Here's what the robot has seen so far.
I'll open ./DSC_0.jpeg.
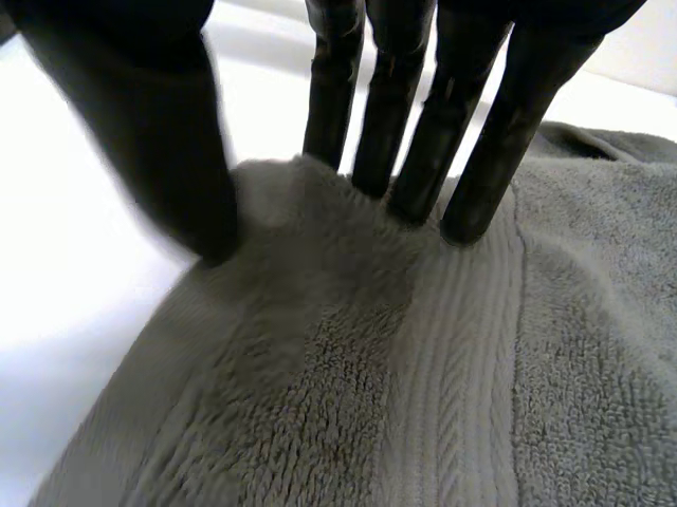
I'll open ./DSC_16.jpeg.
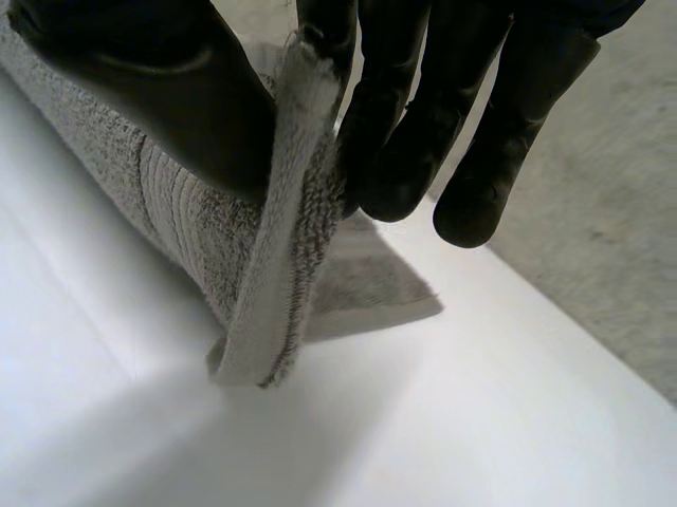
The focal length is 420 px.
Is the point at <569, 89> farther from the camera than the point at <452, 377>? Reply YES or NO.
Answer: YES.
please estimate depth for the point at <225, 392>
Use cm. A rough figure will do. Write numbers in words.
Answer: Twenty centimetres.
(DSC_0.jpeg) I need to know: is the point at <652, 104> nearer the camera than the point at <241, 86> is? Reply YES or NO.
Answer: NO.
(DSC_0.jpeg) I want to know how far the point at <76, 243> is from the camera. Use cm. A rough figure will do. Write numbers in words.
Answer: Nineteen centimetres.
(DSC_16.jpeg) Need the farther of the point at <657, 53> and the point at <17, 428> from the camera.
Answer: The point at <657, 53>.
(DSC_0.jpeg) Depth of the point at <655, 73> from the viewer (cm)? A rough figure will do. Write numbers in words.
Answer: Sixty-eight centimetres.
